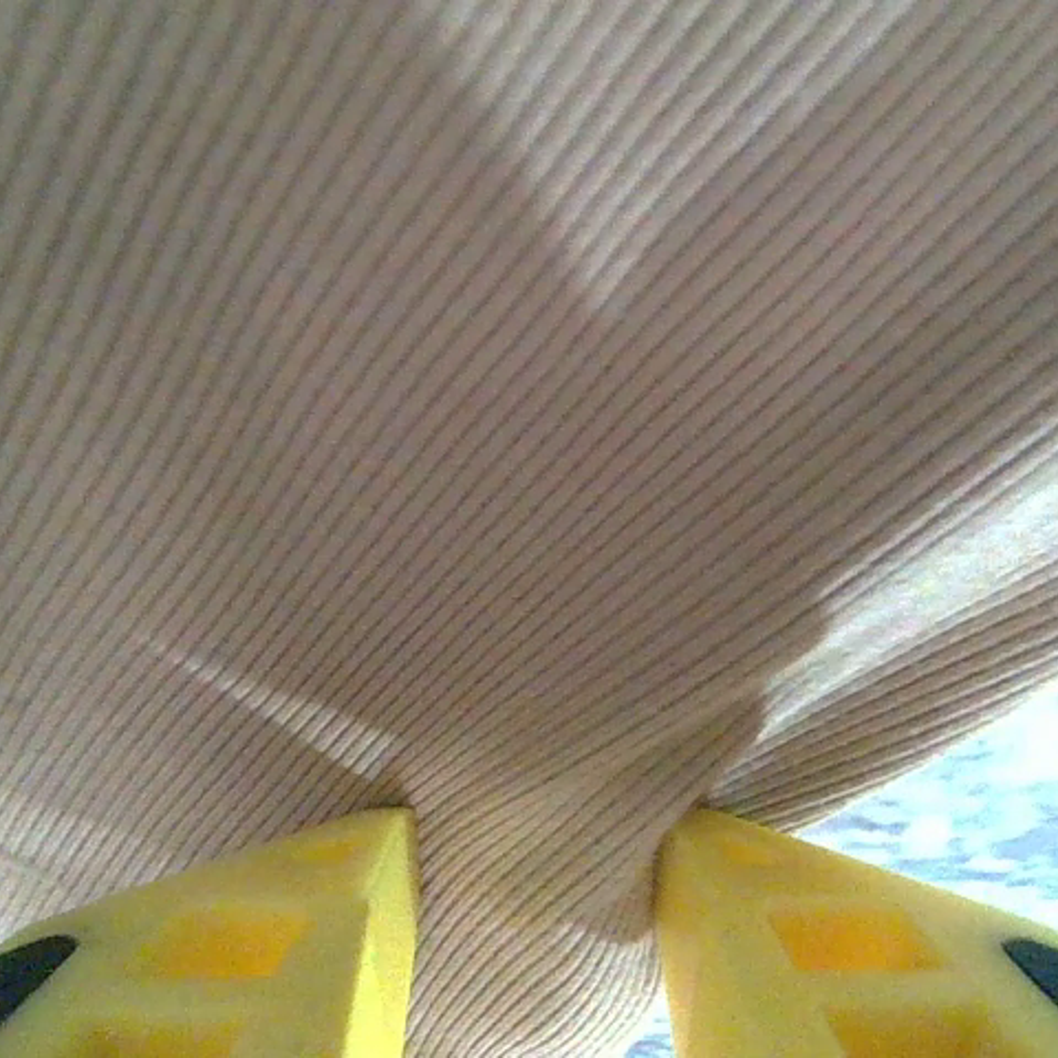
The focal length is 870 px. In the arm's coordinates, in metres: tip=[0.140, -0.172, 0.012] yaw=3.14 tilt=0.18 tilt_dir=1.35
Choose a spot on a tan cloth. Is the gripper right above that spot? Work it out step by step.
Tan cloth: at (547, 424)
Where the gripper would land: (534, 855)
Offset right in the image ~ 0.001 m
Offset up in the image ~ 0.051 m
Image right, in the arm's axes = (cos(yaw), sin(yaw)) = (cos(3.14), sin(3.14)) = (-1.000, 0.002)
Image up, in the arm's axes = (-sin(yaw), cos(yaw)) = (-0.002, -1.000)
Move = offset right * image right + offset up * image up = 0.001 * (-1.000, 0.002) + 0.051 * (-0.002, -1.000) = (-0.001, -0.051) m
New position = tip + move = (0.140, -0.172) + (-0.001, -0.051) = (0.139, -0.223) m
Distance to move = sqrt((-0.001)**2 + (-0.051)**2) = 0.051 m
Lined up (within 0.02 m)? 0.051 >= 0.02, so no
